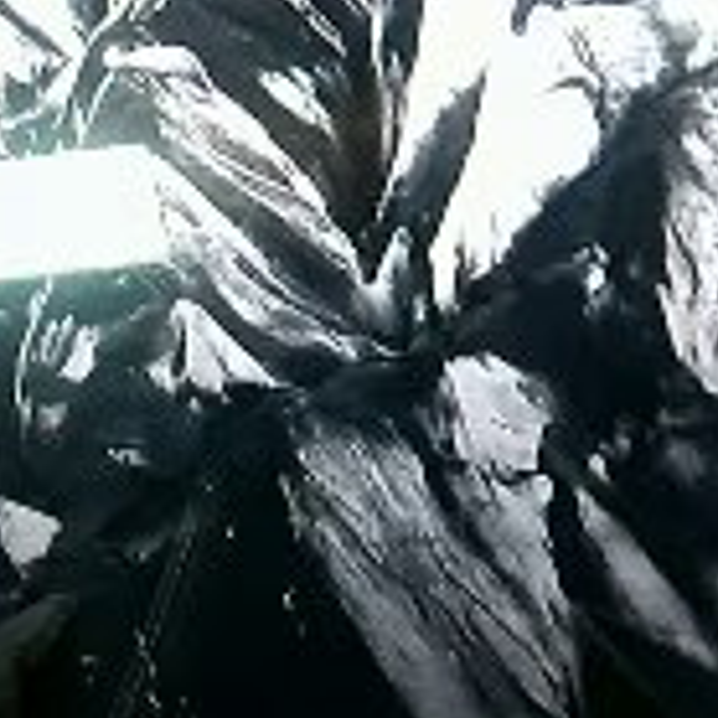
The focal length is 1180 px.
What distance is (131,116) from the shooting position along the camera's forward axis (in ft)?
0.92

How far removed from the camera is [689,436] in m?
0.30

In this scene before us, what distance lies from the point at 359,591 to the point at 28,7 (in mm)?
167

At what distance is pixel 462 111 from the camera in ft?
0.91

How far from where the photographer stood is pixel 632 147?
0.28 m

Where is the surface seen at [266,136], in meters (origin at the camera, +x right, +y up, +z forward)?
(-0.022, 0.051, 0.281)

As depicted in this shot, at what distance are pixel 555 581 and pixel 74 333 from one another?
0.464ft

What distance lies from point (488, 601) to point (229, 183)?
130 millimetres

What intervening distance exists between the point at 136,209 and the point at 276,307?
0.134 feet

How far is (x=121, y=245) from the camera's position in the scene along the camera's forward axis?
0.951 feet

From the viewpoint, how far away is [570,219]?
0.934ft

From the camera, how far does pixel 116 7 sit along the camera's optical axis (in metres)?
0.27

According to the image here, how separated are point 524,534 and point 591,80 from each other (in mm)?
114

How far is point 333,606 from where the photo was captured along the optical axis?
320 millimetres

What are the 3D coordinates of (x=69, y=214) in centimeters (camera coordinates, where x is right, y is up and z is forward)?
(-7.0, 3.5, 28.8)

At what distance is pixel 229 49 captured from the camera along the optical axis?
275mm

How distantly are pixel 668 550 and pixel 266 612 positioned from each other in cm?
10.9

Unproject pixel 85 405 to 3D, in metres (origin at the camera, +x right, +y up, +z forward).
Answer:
(-0.071, -0.012, 0.303)
